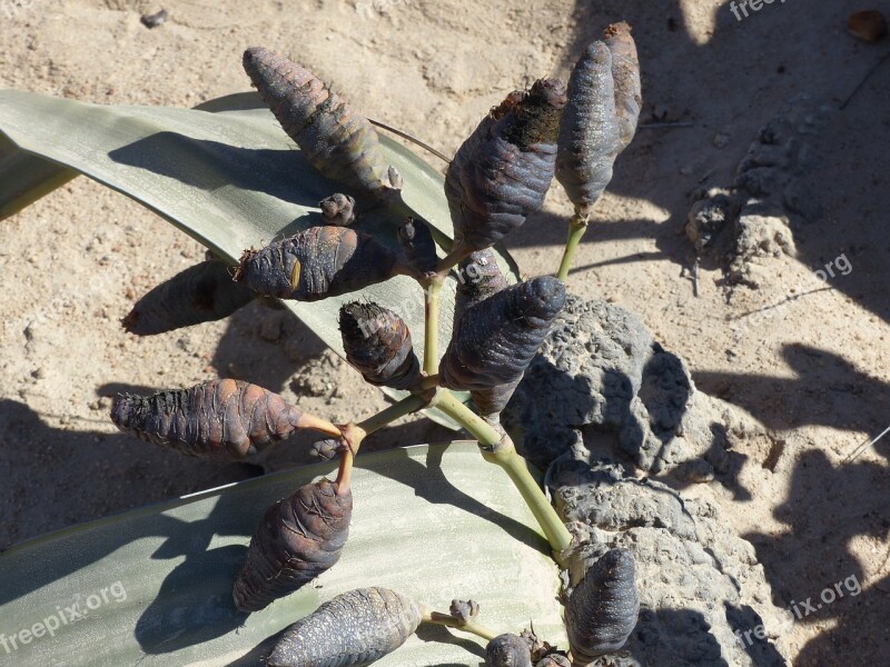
Question: How much is the width of the elongated cone @ (214, 418) in cm?
Answer: 2.2 centimeters

Question: Work out how long the elongated cone @ (214, 418) is. I need it in cm.
Answer: 6.4 centimeters

Question: How wide is the branching stalk @ (510, 466) from the gripper's point of view in cm?
Answer: 0.7 centimeters

Question: From this vantage point, how far off is the elongated cone @ (214, 418) in cm?
Answer: 37.5 centimeters

Question: I'd like the distance from the camera to the branching stalk @ (510, 466). I need it in cm.
Answer: 46.1 centimeters

